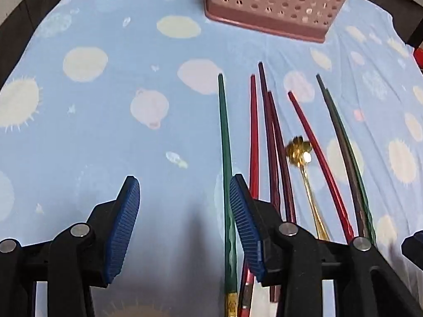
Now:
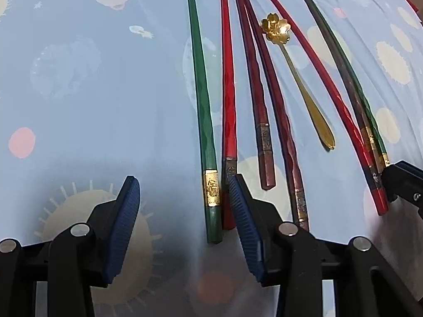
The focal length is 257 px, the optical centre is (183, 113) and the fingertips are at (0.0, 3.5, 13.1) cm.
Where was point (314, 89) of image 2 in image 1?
[324, 211]
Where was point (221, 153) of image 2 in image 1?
[241, 278]
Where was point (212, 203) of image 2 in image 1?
[231, 316]
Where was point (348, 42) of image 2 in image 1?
[362, 149]
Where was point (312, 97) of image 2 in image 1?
[322, 219]
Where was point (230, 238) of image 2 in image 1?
out of view
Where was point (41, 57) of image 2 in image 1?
[82, 177]
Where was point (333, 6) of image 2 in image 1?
[353, 107]
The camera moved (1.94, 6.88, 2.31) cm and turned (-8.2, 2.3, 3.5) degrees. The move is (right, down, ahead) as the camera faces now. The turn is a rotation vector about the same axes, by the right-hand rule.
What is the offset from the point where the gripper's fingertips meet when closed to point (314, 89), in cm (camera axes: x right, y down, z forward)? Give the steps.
In image 1: (324, 211)
Lens distortion: too large to triangulate
Depth by eye ≈ 17.9 cm
Right of the camera ≈ 10.1 cm
Down from the camera ≈ -1.9 cm
Offset = (right, down, depth) - fingertips = (10.1, -1.9, 17.9) - (0.0, 3.5, 13.1) = (10.1, -5.4, 4.8) cm
Between the fingers? no
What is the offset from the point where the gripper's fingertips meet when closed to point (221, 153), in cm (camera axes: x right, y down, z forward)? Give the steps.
In image 1: (241, 278)
Lens distortion: too large to triangulate
Depth by eye ≈ 14.7 cm
Right of the camera = (x - centre x) × depth / focal length = (221 - 183) × 14.7 / 257 = 2.2 cm
Down from the camera = (y - centre y) × depth / focal length = (153 - 113) × 14.7 / 257 = 2.3 cm
Offset = (right, down, depth) - fingertips = (2.2, 2.3, 14.7) - (0.0, 3.5, 13.1) = (2.2, -1.2, 1.6) cm
Between the fingers? no
